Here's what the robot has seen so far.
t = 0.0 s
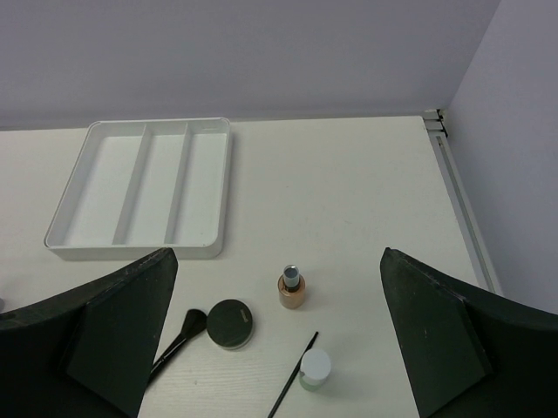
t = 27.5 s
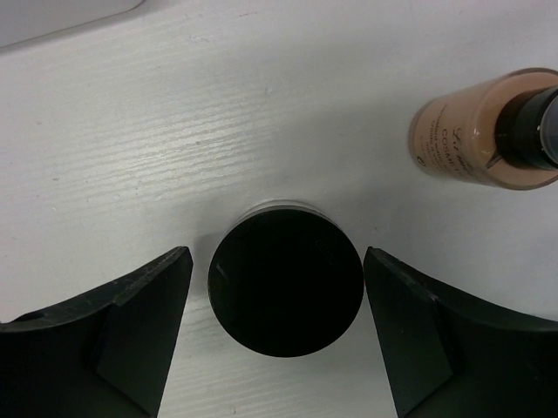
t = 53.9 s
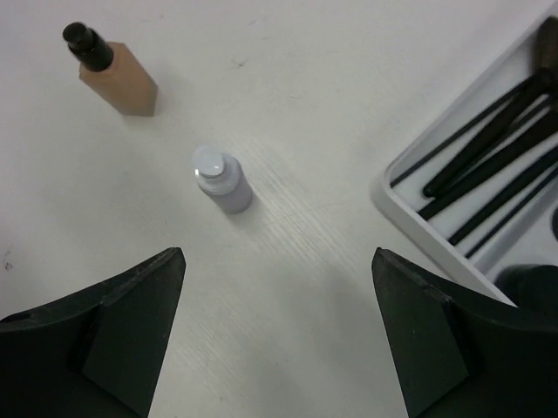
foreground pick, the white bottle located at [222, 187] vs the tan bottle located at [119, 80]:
white bottle
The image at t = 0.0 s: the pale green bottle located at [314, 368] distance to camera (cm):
33.7
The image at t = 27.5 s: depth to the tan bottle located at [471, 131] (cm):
10.1
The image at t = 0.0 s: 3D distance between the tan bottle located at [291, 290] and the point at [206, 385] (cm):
16.3
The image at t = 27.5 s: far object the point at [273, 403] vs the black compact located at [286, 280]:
point at [273, 403]
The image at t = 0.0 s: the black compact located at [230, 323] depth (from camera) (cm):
45.4
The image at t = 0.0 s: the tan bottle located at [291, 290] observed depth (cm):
43.9
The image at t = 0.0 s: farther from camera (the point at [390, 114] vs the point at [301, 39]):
point at [390, 114]
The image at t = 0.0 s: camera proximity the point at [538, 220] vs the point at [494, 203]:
point at [538, 220]
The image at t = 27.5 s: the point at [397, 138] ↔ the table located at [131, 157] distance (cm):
12.0
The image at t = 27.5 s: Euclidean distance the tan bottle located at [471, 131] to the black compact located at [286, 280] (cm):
8.1
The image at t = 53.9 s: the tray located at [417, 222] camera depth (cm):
24.7
